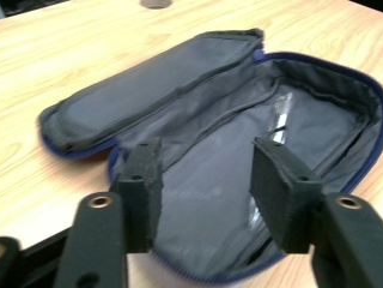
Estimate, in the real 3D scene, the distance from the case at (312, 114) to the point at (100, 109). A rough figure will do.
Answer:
0.19m
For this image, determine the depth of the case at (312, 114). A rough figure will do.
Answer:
0.23m
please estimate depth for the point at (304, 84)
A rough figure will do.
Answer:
0.26m
